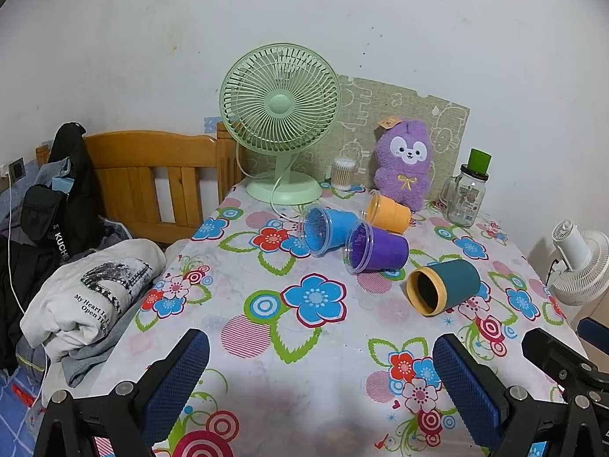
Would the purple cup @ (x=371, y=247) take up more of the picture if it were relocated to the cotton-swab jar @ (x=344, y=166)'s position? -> no
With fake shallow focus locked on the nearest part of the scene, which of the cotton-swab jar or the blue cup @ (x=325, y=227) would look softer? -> the cotton-swab jar
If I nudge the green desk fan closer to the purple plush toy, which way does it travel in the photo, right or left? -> right
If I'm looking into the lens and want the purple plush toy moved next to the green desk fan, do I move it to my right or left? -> right
